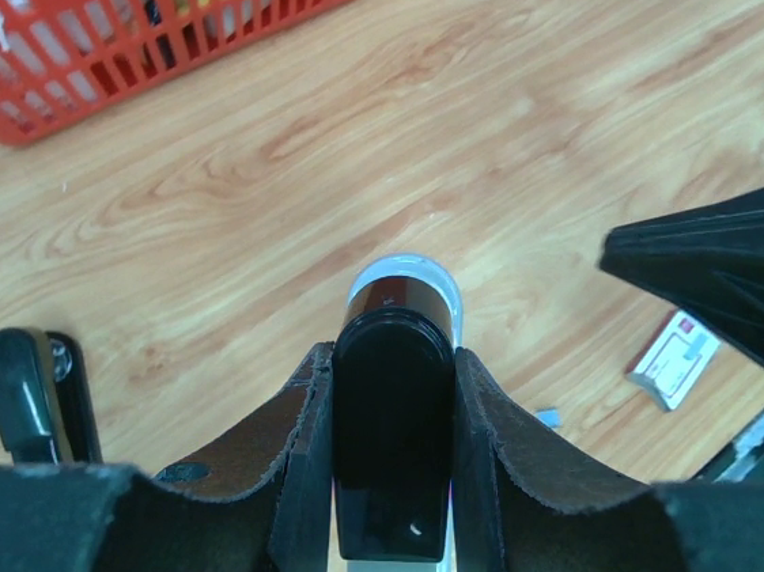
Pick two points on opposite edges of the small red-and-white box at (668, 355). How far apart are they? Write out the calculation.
True size ≈ 4.0 cm
Edges: (652, 342), (696, 378)
Apparent size = √((696 − 652)² + (378 − 342)²) = 57 px
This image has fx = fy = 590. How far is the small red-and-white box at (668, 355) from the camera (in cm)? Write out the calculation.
Depth = focal length × true size ÷ apparent size = 590 × 4.0 ÷ 57 = 41.4 cm
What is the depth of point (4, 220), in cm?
38.0
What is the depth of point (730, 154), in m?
0.491
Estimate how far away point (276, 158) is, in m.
0.423
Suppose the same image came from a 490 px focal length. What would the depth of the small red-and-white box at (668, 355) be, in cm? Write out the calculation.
Depth = focal length × true size ÷ apparent size = 490 × 4.0 ÷ 57 = 34.4 cm
